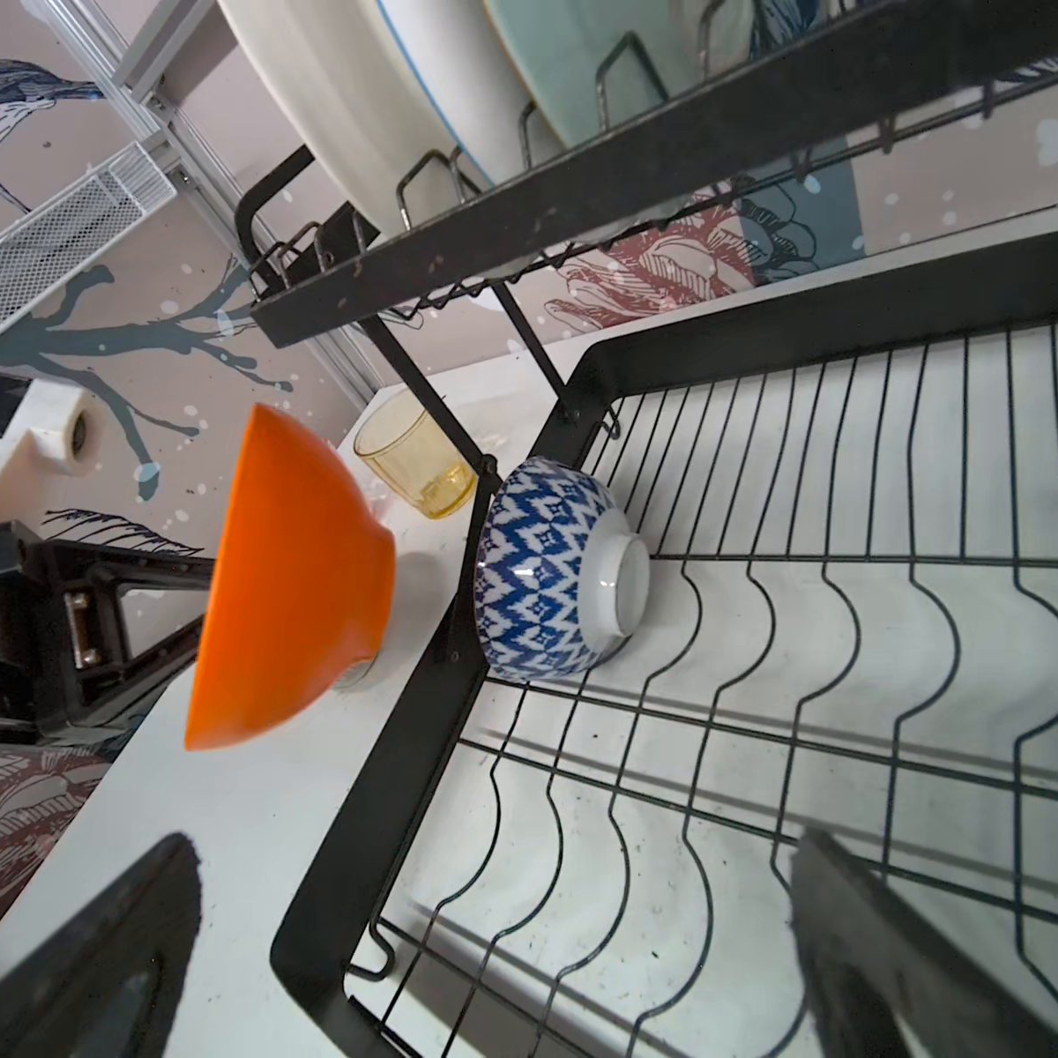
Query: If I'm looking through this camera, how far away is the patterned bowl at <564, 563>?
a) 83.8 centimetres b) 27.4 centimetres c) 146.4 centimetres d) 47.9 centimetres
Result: b) 27.4 centimetres
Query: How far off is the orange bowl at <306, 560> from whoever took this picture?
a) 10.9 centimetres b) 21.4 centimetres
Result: b) 21.4 centimetres
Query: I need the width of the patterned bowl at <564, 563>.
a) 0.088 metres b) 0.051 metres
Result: a) 0.088 metres
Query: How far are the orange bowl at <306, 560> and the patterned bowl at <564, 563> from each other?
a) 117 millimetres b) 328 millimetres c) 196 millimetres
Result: a) 117 millimetres
